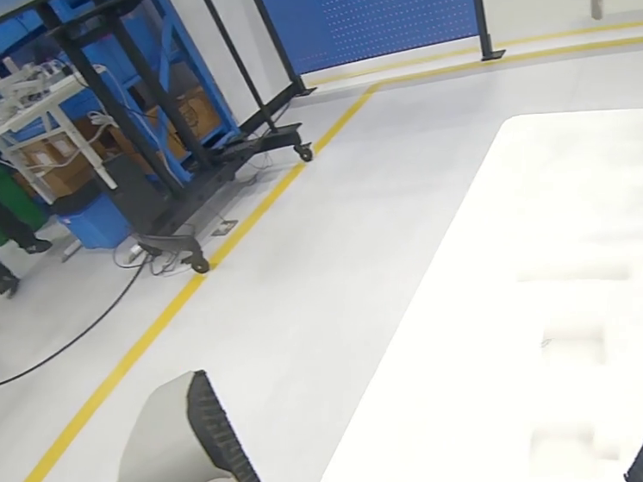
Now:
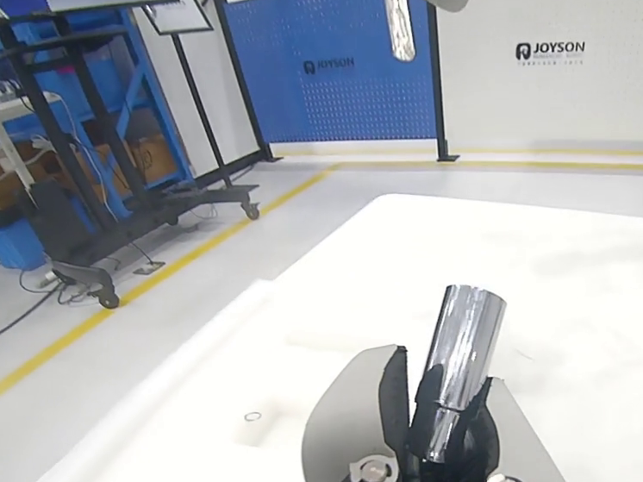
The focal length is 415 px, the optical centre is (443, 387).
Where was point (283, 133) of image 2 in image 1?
[311, 61]
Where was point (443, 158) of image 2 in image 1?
[488, 56]
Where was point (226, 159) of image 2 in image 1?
[264, 101]
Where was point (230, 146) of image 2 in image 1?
[265, 85]
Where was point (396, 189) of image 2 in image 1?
[445, 102]
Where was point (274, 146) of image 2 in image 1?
[305, 76]
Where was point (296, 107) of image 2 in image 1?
[323, 29]
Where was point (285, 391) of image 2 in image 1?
[548, 321]
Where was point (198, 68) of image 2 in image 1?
[223, 7]
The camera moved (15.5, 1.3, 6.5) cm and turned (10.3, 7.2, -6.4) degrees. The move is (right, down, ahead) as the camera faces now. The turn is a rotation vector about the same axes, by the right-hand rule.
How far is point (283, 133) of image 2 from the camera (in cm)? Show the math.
In image 1: (311, 61)
Lens distortion: too large to triangulate
Depth by eye ≈ 324.0 cm
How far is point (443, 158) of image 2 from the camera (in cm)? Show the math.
In image 1: (488, 56)
Lens distortion: too large to triangulate
Depth by eye ≈ 297.5 cm
